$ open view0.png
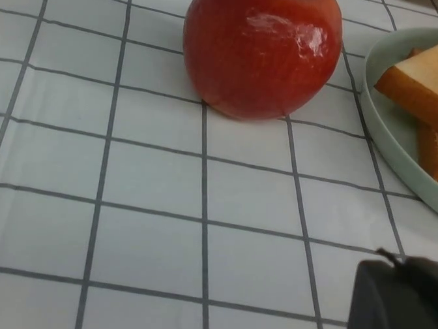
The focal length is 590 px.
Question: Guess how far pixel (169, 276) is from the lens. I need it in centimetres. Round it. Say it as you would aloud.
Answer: twenty-three centimetres

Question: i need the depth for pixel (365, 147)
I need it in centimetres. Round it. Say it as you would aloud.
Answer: thirty-three centimetres

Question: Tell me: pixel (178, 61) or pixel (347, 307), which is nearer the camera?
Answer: pixel (347, 307)

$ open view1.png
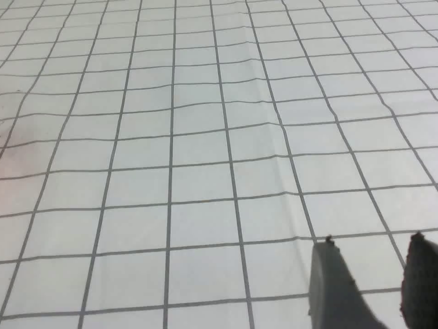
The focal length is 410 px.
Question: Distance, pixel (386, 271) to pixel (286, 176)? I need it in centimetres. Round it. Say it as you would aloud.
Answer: ten centimetres

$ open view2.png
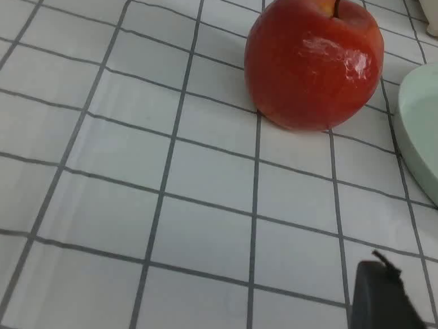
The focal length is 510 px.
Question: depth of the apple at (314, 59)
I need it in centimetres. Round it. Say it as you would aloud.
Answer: twenty-six centimetres

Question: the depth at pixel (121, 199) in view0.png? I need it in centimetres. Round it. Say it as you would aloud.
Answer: twenty-five centimetres

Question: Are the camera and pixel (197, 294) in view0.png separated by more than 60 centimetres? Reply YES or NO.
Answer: NO

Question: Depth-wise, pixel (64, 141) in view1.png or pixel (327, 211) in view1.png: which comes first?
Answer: pixel (327, 211) in view1.png

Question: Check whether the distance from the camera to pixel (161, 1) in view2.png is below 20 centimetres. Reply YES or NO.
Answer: NO

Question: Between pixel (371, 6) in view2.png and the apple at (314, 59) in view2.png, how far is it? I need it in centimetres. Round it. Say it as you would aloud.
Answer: twenty-three centimetres

